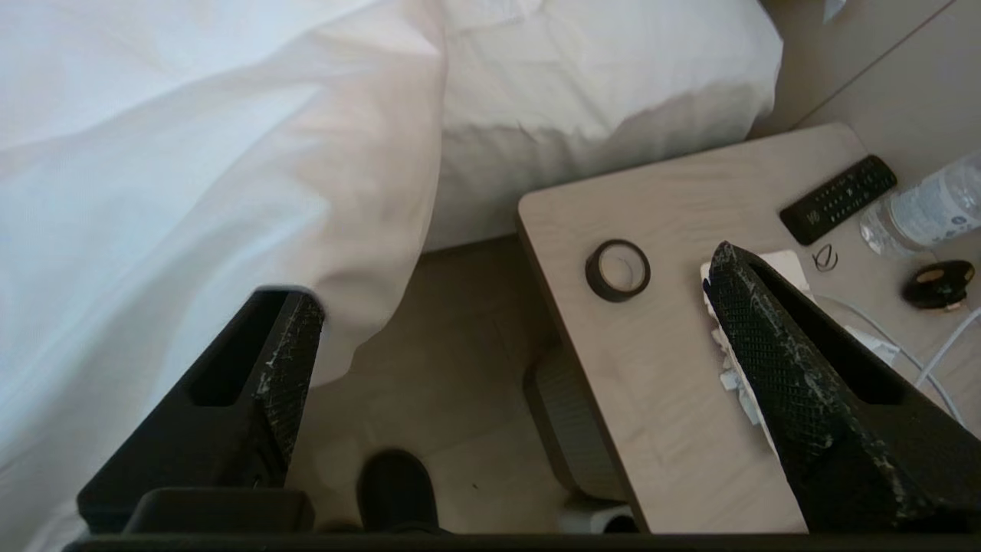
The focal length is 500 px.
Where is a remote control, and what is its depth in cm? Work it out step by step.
Location: (838, 198)
Opposite edges: (827, 181), (850, 216)
Apparent size = sqrt((850 - 827)^2 + (216 - 181)^2) = 42 px
True size ≈ 4.5 cm
Distance from the camera = focal length * true size / apparent size = 500 * 4.5 / 42 = 53.6 cm
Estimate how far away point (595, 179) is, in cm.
49.3
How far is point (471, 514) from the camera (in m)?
0.857
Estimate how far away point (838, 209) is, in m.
0.537
